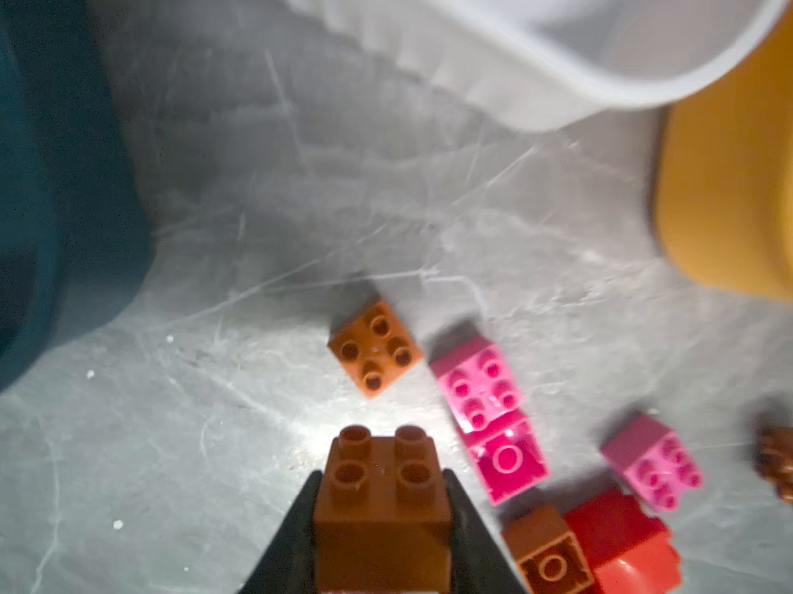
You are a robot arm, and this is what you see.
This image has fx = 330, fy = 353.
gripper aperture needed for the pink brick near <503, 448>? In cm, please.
3.1
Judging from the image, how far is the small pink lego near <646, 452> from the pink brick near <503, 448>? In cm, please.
7.6
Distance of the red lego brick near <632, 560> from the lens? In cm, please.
16.0
